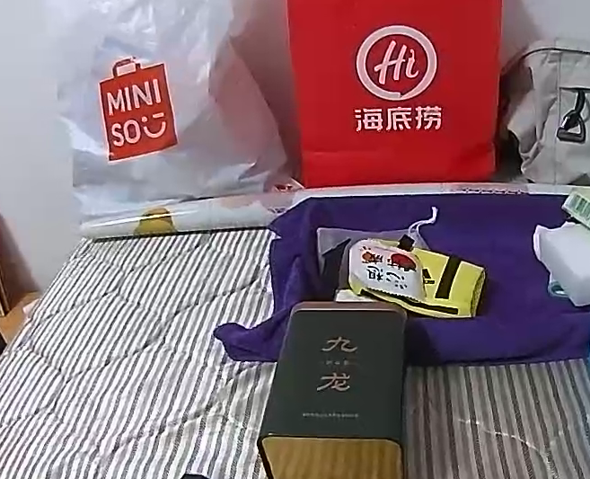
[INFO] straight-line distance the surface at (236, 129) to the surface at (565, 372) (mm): 410
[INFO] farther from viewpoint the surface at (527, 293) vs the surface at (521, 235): surface at (521, 235)
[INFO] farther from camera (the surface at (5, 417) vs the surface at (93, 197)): surface at (93, 197)
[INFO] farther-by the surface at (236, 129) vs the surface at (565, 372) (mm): 224
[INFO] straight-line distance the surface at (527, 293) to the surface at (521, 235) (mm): 98
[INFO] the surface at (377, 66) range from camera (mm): 578
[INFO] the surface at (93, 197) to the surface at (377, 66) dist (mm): 360
